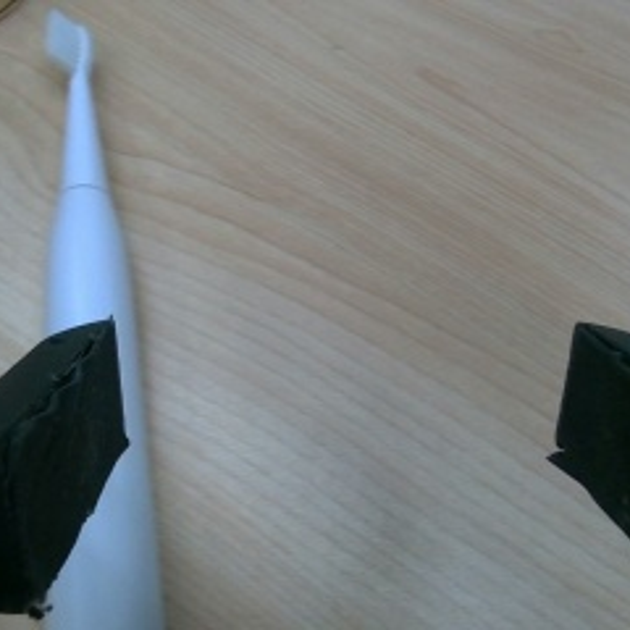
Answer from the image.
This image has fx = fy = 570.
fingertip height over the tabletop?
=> 5.7 cm
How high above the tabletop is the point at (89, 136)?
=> 1.6 cm
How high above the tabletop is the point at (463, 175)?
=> 0.0 cm
